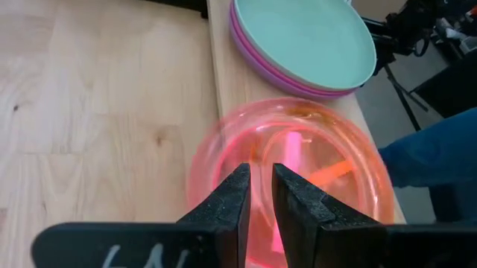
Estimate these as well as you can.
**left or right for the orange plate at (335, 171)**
Right

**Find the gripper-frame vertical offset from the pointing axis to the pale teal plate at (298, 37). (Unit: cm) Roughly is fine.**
7 cm up

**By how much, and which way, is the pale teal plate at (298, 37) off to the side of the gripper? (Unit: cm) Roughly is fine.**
6 cm right

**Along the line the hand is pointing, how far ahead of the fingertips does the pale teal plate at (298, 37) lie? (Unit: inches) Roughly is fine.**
Around 9 in

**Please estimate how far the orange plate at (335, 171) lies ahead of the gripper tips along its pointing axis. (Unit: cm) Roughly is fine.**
Around 12 cm

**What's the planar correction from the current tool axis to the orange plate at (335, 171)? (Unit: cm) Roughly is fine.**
9 cm right / 6 cm down

